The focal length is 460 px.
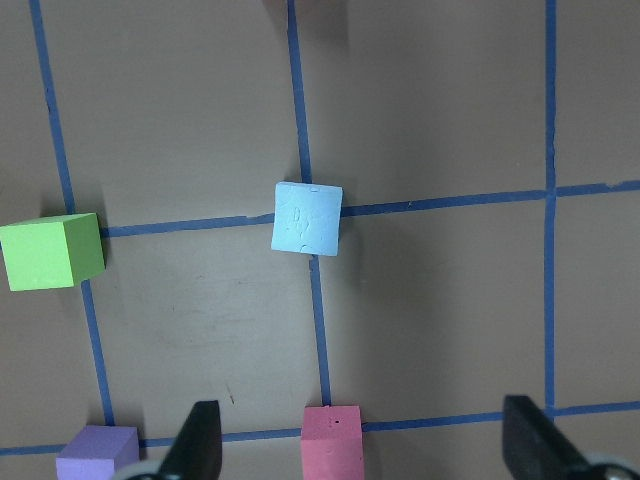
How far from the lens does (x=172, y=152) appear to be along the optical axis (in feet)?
1.49

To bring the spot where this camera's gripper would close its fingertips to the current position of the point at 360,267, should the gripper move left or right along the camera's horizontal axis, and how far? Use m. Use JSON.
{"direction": "right", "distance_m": 0.026}

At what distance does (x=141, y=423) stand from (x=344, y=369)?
0.23 metres

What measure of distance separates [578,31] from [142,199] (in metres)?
0.45

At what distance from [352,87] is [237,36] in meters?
0.12

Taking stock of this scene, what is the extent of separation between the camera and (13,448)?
1.687 ft

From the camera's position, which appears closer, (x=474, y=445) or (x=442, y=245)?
(x=442, y=245)

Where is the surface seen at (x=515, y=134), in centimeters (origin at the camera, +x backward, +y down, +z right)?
(-44.7, -10.4, 18.6)

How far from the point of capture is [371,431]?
50.4 cm

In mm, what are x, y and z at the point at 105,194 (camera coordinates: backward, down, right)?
(-462, -47, -217)

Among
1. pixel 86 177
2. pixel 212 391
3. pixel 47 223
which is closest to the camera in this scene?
pixel 47 223

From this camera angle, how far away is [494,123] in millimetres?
446

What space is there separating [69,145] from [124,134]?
5.6cm

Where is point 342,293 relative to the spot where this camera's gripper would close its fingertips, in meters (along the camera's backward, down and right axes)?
(-0.317, -0.004, 0.008)

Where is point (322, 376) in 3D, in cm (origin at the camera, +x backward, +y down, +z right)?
(-49.4, 14.3, 0.0)

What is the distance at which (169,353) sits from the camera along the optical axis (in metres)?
0.49

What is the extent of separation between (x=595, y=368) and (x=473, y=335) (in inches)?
5.34

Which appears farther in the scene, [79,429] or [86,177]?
[79,429]

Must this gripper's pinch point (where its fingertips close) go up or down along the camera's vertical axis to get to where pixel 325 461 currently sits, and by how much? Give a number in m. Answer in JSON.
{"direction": "down", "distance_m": 0.154}

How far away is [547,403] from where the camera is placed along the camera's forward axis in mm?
496

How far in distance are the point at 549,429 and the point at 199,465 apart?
93mm

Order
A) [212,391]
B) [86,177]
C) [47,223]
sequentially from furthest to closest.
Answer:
[212,391], [86,177], [47,223]

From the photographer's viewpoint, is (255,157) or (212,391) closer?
(255,157)

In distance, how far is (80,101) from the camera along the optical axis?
44.7 centimetres

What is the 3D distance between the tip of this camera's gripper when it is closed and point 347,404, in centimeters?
35.9

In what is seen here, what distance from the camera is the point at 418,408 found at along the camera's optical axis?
499 millimetres

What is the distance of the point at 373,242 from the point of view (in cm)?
46.8
